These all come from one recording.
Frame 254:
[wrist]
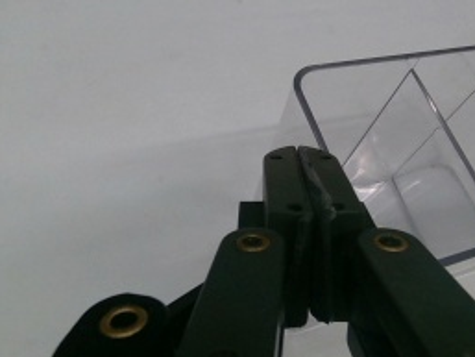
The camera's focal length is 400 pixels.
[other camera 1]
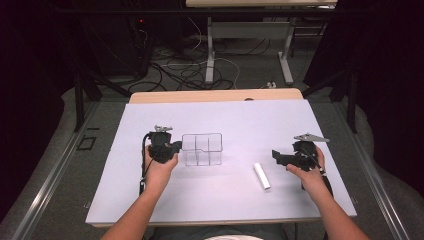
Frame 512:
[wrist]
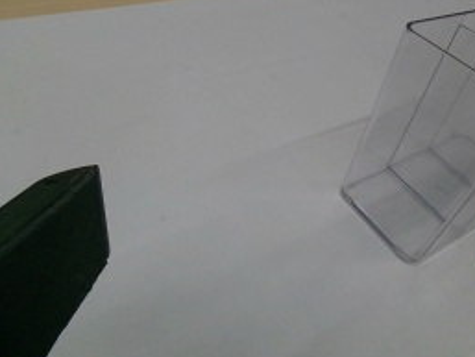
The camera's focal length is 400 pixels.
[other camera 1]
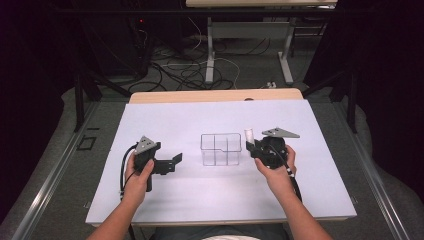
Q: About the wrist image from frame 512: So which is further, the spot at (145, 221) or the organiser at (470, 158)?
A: The spot at (145, 221) is further away.
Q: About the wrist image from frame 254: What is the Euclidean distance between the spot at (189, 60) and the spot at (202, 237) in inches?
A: Roughly 4.2 inches.
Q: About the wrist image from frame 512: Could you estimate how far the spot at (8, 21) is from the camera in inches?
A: 12.2 inches from the camera.
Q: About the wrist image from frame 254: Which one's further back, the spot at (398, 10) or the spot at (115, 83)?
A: The spot at (398, 10) lies farther out.
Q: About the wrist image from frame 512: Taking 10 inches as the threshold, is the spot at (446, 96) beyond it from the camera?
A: No.
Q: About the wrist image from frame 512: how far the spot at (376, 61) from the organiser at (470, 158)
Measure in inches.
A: Straight line: 8.2 inches.
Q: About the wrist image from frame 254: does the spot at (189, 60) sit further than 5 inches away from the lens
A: Yes.
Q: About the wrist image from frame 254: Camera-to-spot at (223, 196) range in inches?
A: Roughly 7.9 inches from the viewpoint.
